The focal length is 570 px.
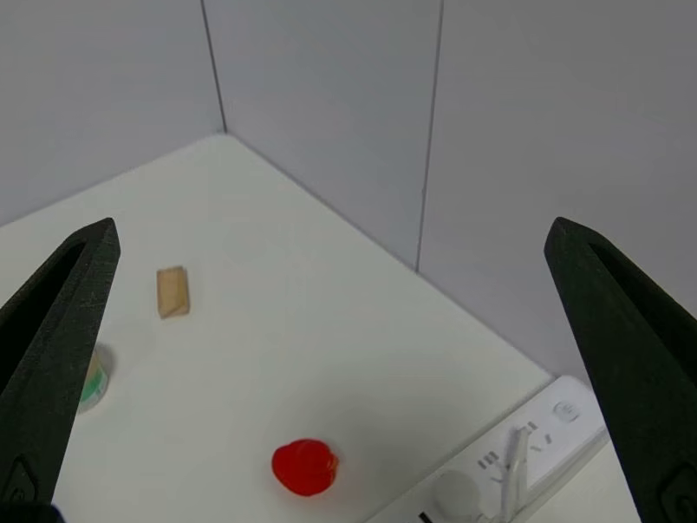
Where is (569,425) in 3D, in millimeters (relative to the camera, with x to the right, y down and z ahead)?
(183, 138, 497)

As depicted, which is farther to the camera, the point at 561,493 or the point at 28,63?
the point at 28,63

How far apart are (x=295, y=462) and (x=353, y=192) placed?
326 millimetres

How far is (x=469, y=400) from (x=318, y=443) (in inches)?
6.27

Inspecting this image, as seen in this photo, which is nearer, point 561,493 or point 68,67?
point 561,493

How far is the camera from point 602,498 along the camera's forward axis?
47.6cm

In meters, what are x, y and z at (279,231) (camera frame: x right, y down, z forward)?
(-0.092, -0.040, 0.730)

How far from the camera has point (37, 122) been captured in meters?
0.688

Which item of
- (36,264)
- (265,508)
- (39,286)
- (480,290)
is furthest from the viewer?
(36,264)

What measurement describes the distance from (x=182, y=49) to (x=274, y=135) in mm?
189

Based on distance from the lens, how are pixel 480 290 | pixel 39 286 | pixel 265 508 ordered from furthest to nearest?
pixel 480 290 → pixel 265 508 → pixel 39 286

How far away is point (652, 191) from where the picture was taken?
380mm

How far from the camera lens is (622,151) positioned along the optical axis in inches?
15.06

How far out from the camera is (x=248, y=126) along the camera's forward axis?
0.801m

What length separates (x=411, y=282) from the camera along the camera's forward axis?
0.673 metres

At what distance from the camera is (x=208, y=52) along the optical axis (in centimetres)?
80.7

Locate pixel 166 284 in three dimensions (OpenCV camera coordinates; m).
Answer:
(-0.211, 0.026, 0.631)

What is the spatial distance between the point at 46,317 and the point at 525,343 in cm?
51.3

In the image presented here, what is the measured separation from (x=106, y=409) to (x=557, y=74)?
0.460 m

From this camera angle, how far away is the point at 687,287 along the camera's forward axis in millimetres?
392

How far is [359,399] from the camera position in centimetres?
53.7

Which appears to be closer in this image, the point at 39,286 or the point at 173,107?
the point at 39,286

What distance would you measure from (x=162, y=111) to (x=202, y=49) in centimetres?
10.6
